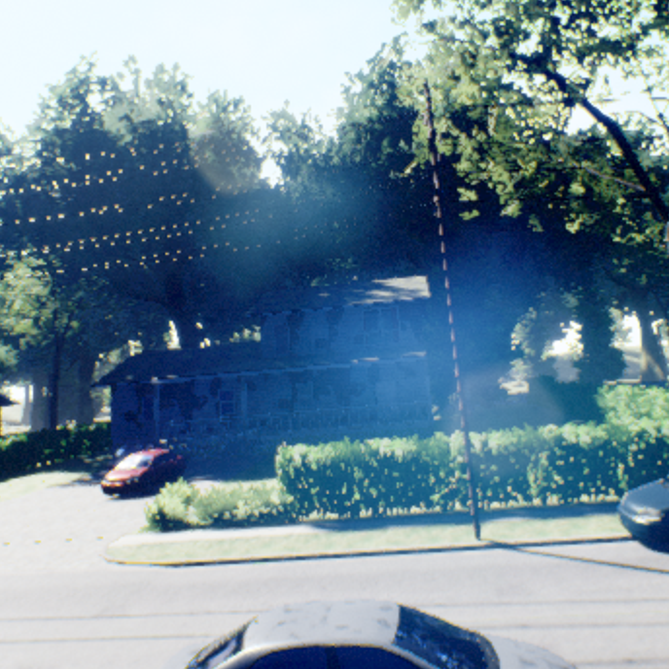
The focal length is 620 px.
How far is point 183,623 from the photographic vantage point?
12450mm

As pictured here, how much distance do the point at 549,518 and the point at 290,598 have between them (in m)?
7.85

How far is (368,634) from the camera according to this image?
694 centimetres

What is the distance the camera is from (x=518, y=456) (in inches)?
749

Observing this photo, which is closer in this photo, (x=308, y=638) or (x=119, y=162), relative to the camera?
(x=308, y=638)

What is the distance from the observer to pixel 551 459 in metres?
18.8

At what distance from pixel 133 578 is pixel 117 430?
26.7 metres

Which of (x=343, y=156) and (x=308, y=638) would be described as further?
(x=343, y=156)

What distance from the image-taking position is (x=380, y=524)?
18.5 metres

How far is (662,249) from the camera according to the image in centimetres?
7128

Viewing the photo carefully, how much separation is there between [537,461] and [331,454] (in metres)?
6.20

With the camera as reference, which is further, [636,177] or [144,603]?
[636,177]

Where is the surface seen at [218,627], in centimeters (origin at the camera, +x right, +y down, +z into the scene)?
(-209, 524, 1208)

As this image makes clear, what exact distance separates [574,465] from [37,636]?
1419 centimetres

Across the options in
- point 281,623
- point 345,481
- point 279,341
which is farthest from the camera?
point 279,341

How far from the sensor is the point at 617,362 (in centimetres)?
7254

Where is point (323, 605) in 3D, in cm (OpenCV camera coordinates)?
(-12, 317, 783)

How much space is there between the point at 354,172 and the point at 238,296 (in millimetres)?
17948

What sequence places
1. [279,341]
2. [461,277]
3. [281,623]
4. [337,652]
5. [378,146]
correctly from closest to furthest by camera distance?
1. [337,652]
2. [281,623]
3. [279,341]
4. [461,277]
5. [378,146]

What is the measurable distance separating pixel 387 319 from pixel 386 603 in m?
36.4

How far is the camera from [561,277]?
61065 millimetres

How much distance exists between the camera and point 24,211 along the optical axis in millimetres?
58017

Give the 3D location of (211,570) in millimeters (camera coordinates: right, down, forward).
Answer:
(-2955, 5581, 15826)
